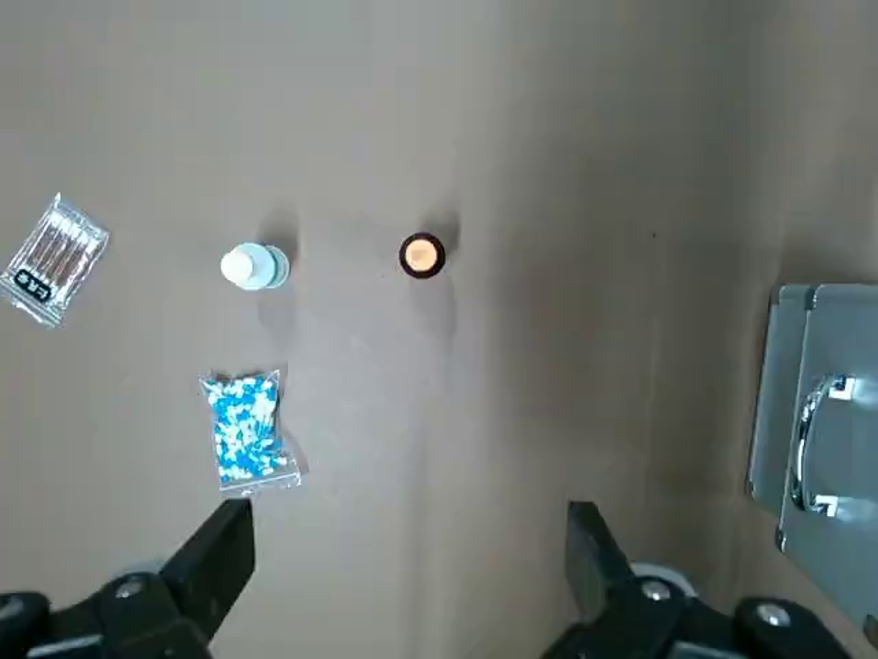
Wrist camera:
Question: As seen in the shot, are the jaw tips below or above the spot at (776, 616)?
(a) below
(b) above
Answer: b

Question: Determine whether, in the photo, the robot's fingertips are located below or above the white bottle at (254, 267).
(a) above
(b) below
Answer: b

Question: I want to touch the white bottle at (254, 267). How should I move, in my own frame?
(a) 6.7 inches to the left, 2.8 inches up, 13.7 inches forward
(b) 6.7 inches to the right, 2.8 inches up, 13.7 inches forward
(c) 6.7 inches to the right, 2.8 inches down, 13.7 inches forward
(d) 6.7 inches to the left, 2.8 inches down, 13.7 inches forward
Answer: a

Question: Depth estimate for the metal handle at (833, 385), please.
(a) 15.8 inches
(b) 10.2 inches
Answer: a

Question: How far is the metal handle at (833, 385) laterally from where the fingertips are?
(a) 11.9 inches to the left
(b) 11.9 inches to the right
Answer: b

